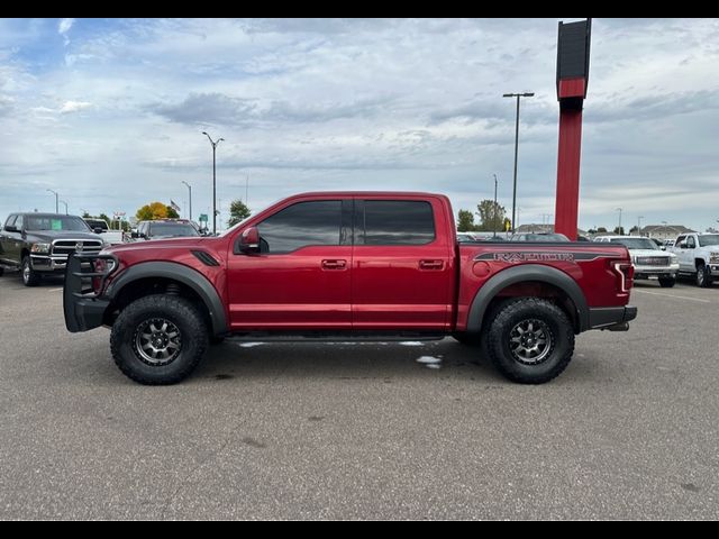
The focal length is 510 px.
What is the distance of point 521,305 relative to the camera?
16.3ft

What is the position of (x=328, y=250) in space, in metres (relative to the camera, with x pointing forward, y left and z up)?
(4.93, 0.30, 0.18)

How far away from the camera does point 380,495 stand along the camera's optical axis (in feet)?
9.43

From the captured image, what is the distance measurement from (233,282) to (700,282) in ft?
53.6

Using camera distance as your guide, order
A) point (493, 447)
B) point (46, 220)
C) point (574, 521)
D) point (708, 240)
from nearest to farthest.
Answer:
point (574, 521)
point (493, 447)
point (46, 220)
point (708, 240)

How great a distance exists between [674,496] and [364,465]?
178 cm

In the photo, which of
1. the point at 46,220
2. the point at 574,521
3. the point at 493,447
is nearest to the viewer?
the point at 574,521

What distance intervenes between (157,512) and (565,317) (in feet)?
12.8

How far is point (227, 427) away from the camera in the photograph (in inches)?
152

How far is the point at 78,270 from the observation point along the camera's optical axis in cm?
500

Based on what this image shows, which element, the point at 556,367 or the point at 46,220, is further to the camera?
the point at 46,220

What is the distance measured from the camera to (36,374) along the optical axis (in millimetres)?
5191

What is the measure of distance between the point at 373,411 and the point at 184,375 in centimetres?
190

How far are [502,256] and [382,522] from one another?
9.94 ft

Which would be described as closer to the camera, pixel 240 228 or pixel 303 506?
pixel 303 506

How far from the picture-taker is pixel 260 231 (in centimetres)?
500

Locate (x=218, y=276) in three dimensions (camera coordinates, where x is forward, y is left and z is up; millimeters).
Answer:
(4887, 1354, -70)

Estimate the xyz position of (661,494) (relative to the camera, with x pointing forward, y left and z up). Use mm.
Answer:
(2891, -1714, -1280)

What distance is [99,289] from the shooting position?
4988 millimetres

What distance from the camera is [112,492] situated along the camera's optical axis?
2.88m

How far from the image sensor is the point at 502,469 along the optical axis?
319 cm

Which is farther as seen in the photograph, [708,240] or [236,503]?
[708,240]

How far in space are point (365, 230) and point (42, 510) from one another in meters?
3.37
